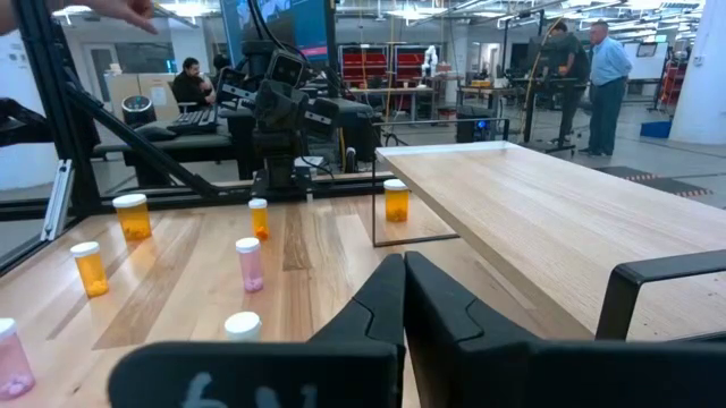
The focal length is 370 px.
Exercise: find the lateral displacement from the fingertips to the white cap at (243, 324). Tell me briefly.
Roughly 10.8cm to the left.
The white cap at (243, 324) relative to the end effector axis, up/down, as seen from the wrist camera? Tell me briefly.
Move 13.1cm down.
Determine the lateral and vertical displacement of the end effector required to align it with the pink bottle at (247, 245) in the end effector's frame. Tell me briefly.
Move 15.0cm to the left and 13.5cm down.
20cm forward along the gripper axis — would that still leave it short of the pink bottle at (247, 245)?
yes
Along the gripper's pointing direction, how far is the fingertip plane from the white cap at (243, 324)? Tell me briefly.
The white cap at (243, 324) is 13.8cm ahead.
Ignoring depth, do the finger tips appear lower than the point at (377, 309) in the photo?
No.
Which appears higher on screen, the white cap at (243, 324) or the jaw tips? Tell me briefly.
In the frame, the jaw tips appear higher than the white cap at (243, 324).
